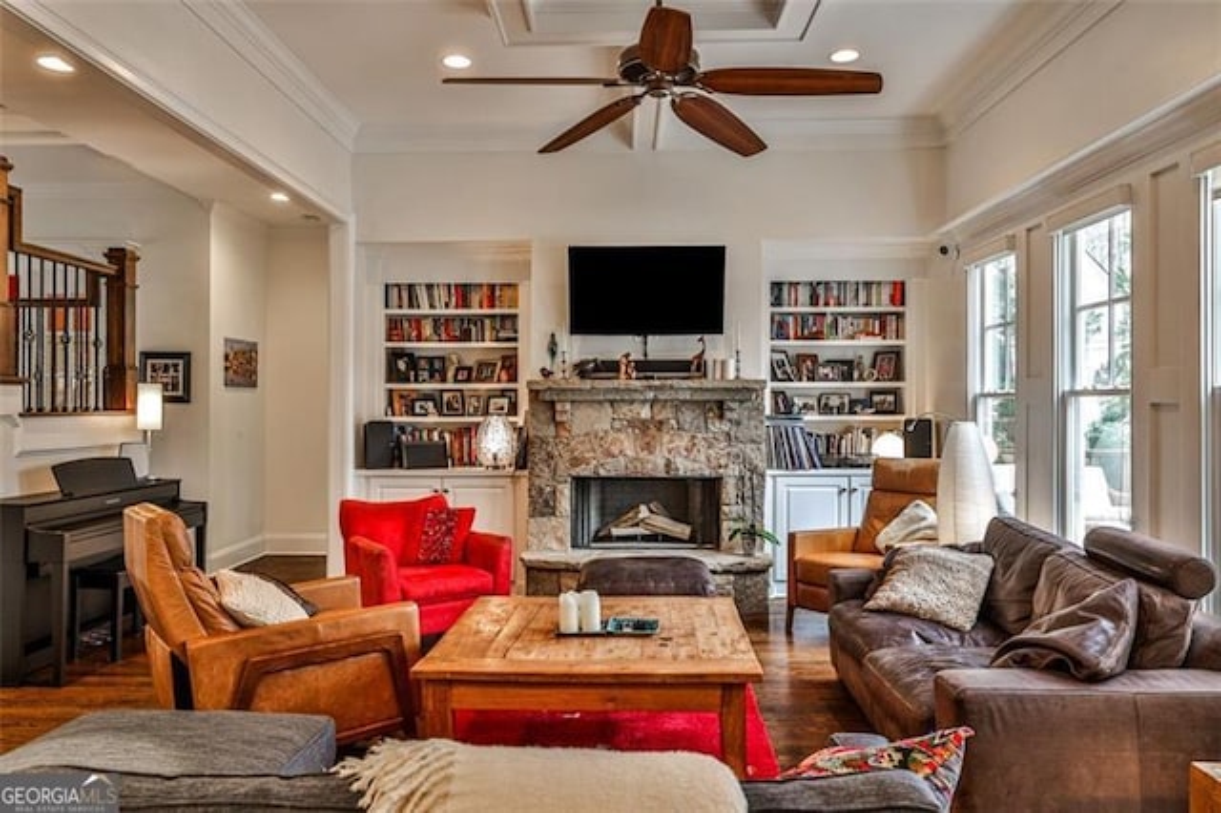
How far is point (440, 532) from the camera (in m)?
4.559
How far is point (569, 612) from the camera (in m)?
3.025
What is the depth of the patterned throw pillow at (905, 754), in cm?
120.3
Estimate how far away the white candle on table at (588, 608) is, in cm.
304.9
